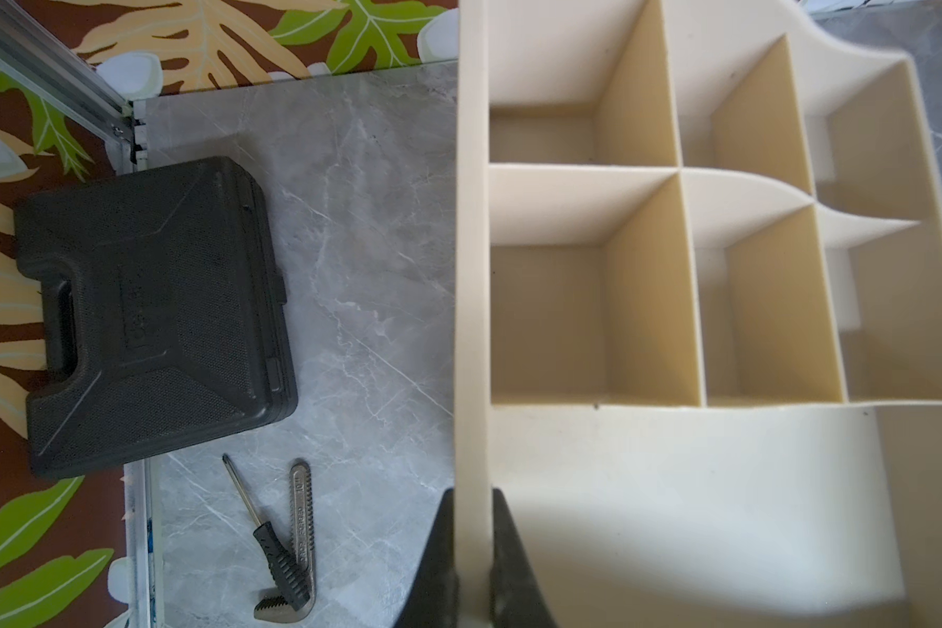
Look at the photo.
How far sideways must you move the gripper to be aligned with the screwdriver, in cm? 15.7 centimeters left
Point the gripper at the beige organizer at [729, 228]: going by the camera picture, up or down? up
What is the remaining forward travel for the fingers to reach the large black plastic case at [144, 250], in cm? about 23.0 centimeters
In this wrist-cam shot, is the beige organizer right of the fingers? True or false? true
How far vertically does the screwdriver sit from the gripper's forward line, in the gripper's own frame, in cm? 24.0 centimeters down
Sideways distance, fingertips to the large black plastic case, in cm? 27.8 centimeters left
